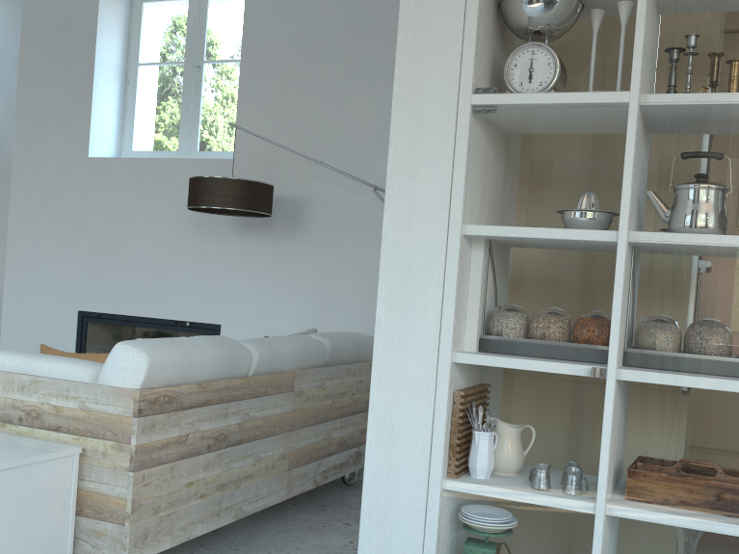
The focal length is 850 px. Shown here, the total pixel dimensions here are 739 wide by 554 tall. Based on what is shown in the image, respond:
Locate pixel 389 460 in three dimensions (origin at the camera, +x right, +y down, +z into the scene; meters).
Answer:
(0.06, 0.50, 2.32)

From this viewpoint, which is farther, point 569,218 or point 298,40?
point 298,40

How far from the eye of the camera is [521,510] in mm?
2193

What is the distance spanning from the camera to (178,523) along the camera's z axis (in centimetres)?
299

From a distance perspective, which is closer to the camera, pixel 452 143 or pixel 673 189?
pixel 673 189

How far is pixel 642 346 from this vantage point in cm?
210

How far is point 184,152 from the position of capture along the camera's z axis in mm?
5778

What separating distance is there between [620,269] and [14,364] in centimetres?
210

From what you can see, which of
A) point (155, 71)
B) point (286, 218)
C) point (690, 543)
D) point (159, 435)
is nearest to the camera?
point (690, 543)

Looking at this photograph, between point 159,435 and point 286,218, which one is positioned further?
point 286,218

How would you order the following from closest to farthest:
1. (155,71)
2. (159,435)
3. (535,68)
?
1. (535,68)
2. (159,435)
3. (155,71)

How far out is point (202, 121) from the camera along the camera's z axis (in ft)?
18.9

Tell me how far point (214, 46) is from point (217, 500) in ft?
11.5

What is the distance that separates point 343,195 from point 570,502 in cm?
310

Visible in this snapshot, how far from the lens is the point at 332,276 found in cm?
499

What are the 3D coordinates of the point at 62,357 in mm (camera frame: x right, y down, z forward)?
(-1080, 285, 2989)

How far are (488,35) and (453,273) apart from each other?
0.64m

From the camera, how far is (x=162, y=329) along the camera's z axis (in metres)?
5.44

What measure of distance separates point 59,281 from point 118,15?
186 cm

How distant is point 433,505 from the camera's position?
2270mm

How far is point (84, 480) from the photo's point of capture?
2.81m

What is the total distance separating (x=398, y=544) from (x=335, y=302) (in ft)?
9.02

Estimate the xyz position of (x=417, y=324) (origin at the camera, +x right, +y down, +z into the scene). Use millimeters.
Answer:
(130, 128, 2309)
